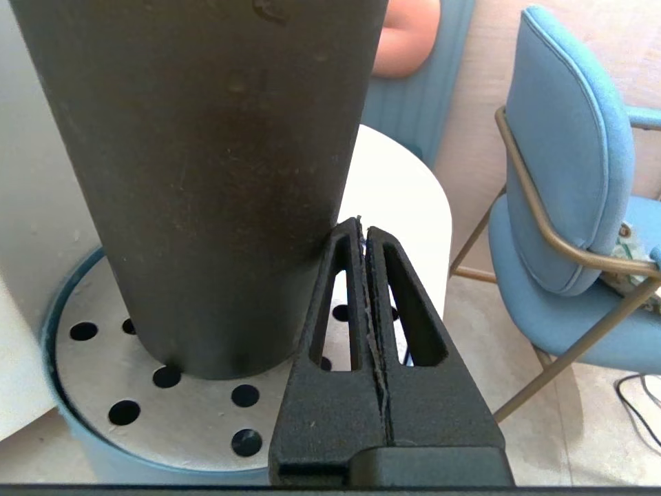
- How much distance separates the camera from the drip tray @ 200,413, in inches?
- The depth is 5.6in.
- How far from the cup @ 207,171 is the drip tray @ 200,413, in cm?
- Straight line: 8.5cm.
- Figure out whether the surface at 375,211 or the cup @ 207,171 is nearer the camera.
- Closer: the cup @ 207,171
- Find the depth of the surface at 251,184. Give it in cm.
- 10.2cm, roughly.
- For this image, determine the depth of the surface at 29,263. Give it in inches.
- It's 5.7in away.
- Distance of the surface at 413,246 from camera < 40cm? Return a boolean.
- true
